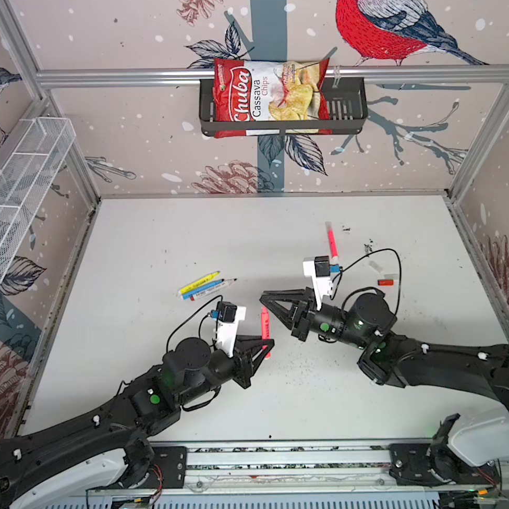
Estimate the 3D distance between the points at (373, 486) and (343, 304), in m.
0.37
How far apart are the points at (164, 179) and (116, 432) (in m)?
0.83
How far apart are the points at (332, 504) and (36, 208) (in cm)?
82.4
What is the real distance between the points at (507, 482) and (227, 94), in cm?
99.0
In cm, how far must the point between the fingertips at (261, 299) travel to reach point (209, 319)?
11.0
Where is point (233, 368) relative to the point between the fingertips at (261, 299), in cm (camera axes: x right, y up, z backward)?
-5.0, -11.1, 5.3
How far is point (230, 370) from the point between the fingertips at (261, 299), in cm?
13.7
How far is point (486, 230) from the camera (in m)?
1.11
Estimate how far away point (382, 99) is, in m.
1.03
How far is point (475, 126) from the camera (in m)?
1.08
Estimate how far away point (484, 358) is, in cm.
50.0
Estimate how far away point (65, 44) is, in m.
0.90
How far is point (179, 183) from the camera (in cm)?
124.3
